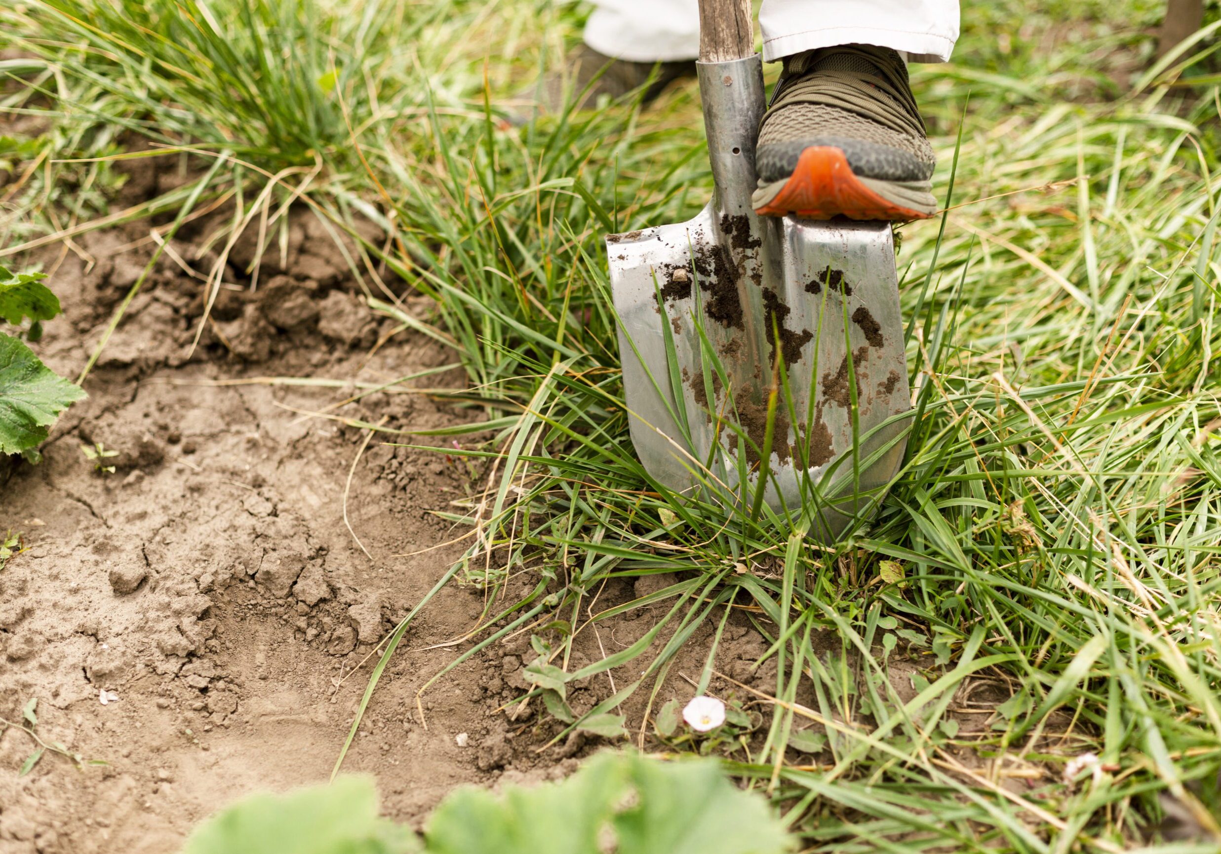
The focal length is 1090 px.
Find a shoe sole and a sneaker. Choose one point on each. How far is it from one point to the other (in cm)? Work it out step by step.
Shoe sole: at (843, 192), depth ≈ 67.9 cm
Sneaker: at (845, 139), depth ≈ 69.0 cm
Gap across the image ≈ 3.6 cm
Depth gap = 69.0 − 67.9 = 1.1 cm
Total distance = √(gap across the image² + depth gap²) = √(3.6² + 1.1²) = 3.8 cm
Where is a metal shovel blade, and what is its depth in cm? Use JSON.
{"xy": [761, 342], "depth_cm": 78.5}
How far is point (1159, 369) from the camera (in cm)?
87.2
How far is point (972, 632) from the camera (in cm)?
70.7
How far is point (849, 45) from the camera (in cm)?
79.1
